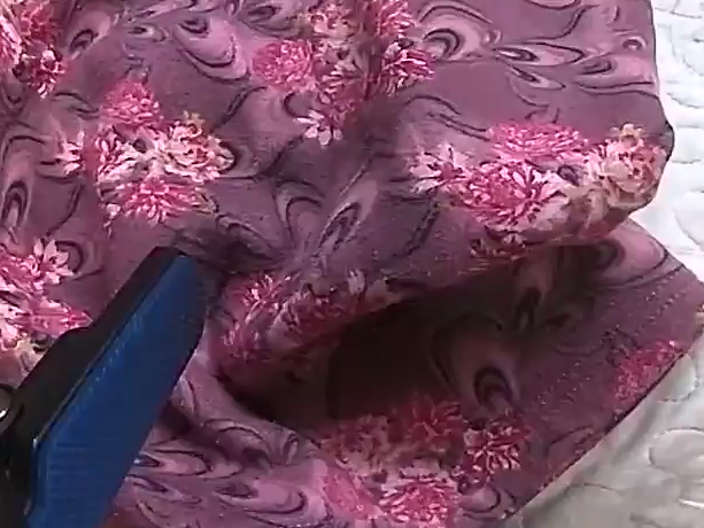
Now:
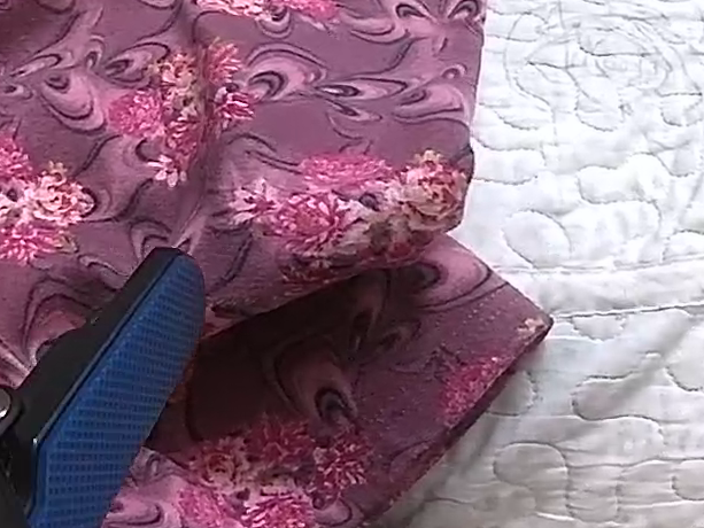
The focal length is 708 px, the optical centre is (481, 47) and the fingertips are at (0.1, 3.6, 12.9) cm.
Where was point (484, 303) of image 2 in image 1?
[661, 285]
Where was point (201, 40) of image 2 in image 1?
out of view
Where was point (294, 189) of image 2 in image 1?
[484, 157]
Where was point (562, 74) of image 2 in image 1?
out of view
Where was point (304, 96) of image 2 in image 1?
[483, 58]
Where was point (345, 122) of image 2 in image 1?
[526, 88]
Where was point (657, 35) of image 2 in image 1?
out of view
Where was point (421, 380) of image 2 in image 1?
[592, 362]
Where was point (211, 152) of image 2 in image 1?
[382, 111]
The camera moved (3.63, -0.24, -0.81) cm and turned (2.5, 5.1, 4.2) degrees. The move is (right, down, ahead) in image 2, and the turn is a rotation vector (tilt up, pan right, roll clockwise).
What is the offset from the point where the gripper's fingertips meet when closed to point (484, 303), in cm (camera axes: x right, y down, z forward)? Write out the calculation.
In image 1: (661, 285)
Lens distortion: too large to triangulate
Estimated depth: about 18.7 cm
Right of the camera: about 0.1 cm
Down from the camera: about 7.1 cm
From the fingertips = (right, down, depth) - fingertips = (0.1, 7.1, 18.7) - (0.1, 3.6, 12.9) = (0.0, 3.5, 5.8) cm
Between the fingers? no
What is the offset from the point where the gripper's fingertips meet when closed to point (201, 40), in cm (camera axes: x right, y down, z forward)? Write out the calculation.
In image 1: out of view, so can't triangulate
Estimated depth: about 22.4 cm
Right of the camera: about -9.4 cm
Down from the camera: about -0.2 cm
From the fingertips = (right, down, depth) - fingertips = (-9.4, -0.2, 22.4) - (0.1, 3.6, 12.9) = (-9.5, -3.8, 9.5) cm
Between the fingers? no
